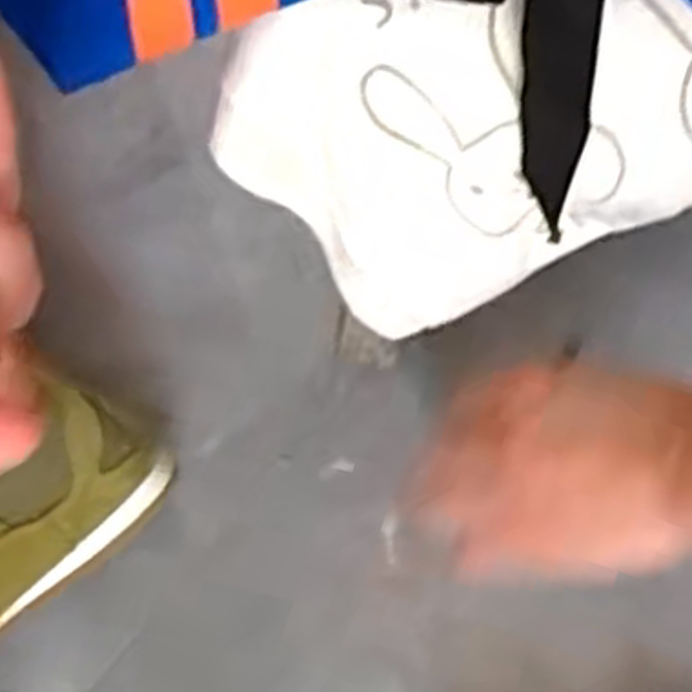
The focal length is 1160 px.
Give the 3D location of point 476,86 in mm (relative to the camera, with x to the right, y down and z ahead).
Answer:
(46, -90, 413)

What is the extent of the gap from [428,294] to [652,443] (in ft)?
0.439

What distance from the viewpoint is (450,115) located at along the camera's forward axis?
16.59 inches

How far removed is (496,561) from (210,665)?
0.171m

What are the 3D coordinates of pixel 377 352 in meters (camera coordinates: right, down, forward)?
(0.017, 0.004, 0.594)

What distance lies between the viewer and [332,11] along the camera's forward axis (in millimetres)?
420

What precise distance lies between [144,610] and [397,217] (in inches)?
9.13

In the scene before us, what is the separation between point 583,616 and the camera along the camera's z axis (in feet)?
1.693

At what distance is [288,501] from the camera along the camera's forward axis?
1.880 feet

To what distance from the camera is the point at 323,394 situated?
59.8 cm

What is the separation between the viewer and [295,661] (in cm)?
53.7

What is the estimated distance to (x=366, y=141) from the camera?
1.441 ft

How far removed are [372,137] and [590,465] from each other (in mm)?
145

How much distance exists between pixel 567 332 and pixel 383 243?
0.159 meters

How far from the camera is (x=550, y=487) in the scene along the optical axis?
41.9cm

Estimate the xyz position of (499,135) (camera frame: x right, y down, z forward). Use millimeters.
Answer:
(56, -75, 422)

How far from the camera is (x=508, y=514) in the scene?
42.9 cm
